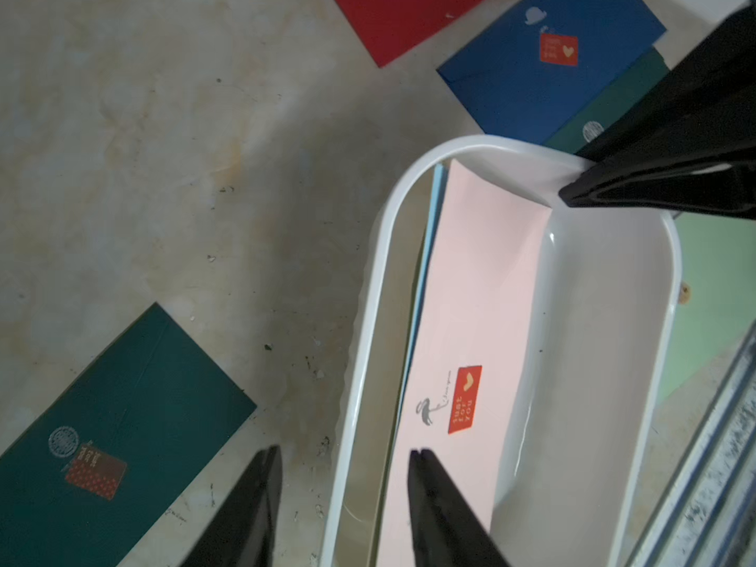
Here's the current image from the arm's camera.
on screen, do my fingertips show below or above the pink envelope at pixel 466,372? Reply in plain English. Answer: The fingertips appear below the pink envelope at pixel 466,372 in the camera image.
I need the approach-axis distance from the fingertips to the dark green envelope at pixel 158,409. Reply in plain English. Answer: 12.9 cm from the fingertips.
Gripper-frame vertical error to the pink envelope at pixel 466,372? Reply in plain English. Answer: The TCP, moving up or down in the gripper's frame to center on the pink envelope at pixel 466,372, needs to go 3.7 cm down.
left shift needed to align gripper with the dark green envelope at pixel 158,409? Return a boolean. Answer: true
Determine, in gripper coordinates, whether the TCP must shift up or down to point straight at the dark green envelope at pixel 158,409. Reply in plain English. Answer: For pointing at the dark green envelope at pixel 158,409, the required vertical shift in the gripper frame is down.
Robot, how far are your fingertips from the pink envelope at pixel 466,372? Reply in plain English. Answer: The fingertips are 10.1 cm from the pink envelope at pixel 466,372.
